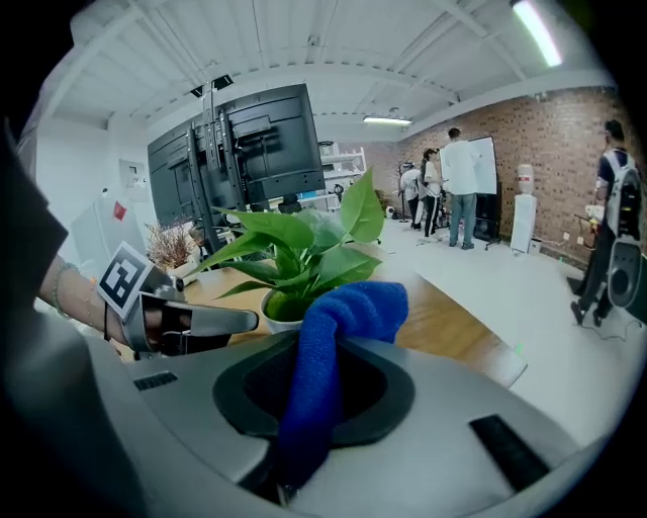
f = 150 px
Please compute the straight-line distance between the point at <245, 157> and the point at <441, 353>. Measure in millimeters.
1027
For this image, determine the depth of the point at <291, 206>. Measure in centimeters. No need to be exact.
207
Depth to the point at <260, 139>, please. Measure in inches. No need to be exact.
26
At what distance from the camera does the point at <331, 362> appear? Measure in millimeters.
82
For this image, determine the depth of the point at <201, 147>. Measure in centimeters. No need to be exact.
57
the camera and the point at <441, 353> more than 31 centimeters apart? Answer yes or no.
No
